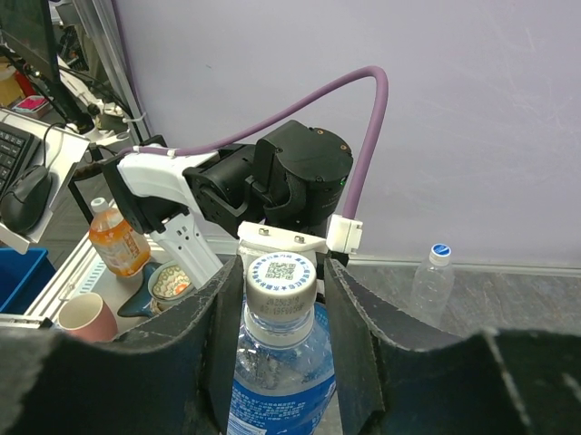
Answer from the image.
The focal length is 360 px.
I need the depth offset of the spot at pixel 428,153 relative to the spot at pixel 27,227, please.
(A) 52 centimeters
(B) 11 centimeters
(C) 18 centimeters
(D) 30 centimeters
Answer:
(C)
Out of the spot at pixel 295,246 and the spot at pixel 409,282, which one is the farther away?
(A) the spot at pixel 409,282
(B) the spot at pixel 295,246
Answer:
(A)
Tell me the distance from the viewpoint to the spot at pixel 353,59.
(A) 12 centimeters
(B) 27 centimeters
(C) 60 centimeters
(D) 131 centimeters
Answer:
(C)
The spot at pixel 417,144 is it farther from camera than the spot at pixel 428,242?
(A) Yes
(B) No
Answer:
(B)
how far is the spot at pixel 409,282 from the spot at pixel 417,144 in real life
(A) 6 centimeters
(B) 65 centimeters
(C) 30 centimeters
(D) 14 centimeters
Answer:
(C)
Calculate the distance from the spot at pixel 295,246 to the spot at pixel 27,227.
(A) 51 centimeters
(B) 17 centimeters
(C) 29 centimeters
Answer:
(A)
